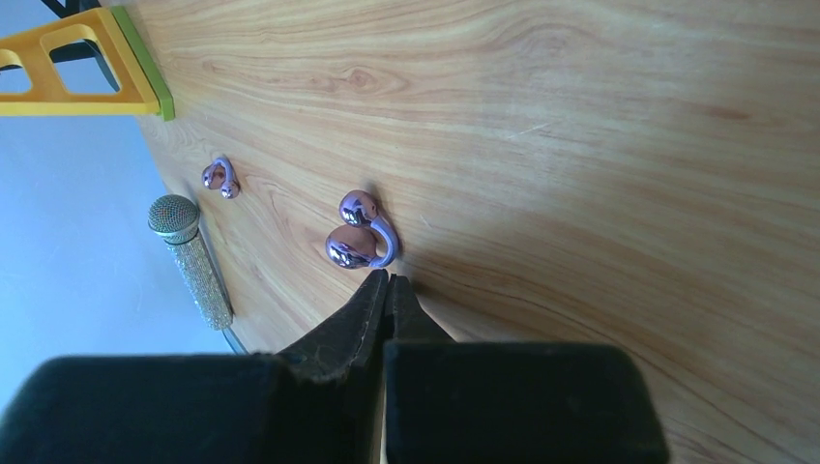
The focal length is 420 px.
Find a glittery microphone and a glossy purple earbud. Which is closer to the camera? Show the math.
Glittery microphone: at (172, 213), depth ≈ 44.0 cm
Glossy purple earbud: at (351, 241), depth ≈ 14.7 cm
Compare the depths: 14.7 < 44.0
Closer: glossy purple earbud
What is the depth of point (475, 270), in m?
0.117
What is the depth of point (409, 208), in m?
0.130
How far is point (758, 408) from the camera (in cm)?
7.0
